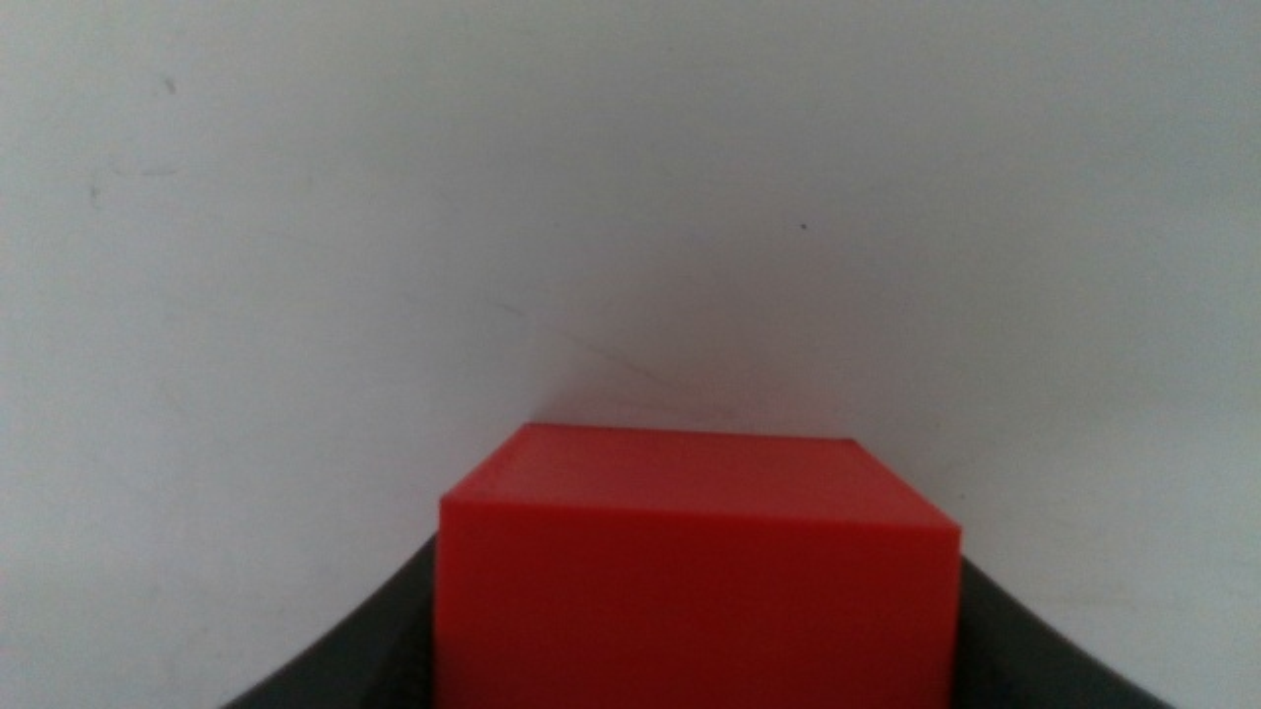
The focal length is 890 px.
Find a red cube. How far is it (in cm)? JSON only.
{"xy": [700, 591], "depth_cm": 8.8}
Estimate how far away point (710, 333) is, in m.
0.14
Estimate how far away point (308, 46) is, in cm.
13.4
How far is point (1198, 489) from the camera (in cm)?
13.6
